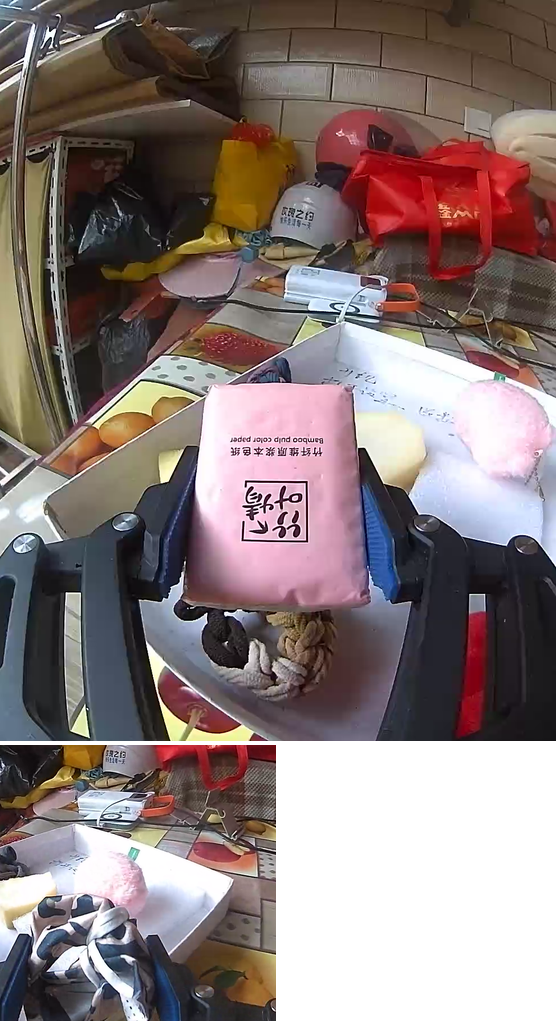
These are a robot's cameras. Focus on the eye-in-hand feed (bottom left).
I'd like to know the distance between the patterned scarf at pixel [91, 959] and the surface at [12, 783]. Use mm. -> 942 millimetres
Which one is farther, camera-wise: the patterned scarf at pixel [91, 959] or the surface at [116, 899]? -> The surface at [116, 899]
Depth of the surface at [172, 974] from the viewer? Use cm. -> 8.8 centimetres
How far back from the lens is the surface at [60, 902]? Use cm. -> 10.9 centimetres
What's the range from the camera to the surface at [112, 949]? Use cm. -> 9.2 centimetres
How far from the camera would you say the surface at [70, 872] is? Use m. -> 0.328 metres
